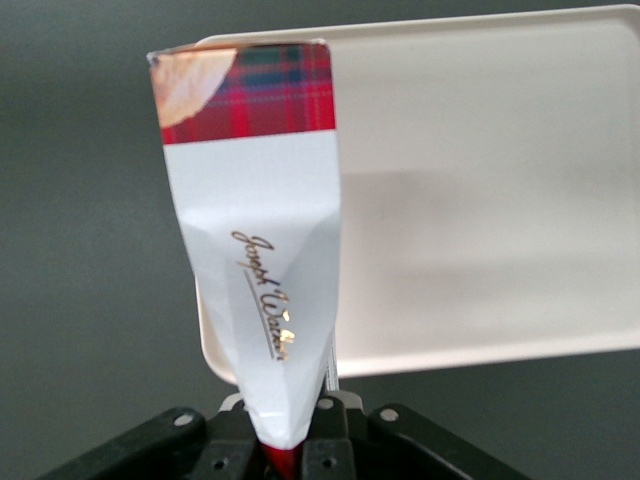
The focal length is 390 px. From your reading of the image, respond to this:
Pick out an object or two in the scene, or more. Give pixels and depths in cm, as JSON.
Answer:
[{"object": "tray", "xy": [480, 189], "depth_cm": 31.6}, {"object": "red cookie box", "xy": [261, 240], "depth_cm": 9.0}]

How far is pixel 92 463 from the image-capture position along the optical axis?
9.1 cm

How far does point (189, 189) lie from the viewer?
8.9 centimetres

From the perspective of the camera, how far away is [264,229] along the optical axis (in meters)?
0.09

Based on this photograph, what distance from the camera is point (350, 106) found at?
12.26 inches

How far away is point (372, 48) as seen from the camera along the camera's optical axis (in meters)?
0.31

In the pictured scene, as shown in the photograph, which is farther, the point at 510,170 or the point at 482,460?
the point at 510,170

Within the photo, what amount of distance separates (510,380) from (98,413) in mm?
342

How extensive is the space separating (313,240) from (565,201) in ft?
1.00

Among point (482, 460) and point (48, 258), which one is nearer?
point (482, 460)

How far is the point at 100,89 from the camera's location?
30.7cm

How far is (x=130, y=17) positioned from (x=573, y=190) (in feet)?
1.26

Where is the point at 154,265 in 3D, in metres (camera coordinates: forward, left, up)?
(0.312, 0.136, -0.016)

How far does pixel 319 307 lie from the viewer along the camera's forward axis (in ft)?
0.32

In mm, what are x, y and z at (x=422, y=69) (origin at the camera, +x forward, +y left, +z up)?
(312, -80, 142)

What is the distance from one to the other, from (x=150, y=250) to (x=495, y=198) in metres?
0.28

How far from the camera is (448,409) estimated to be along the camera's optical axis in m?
0.32
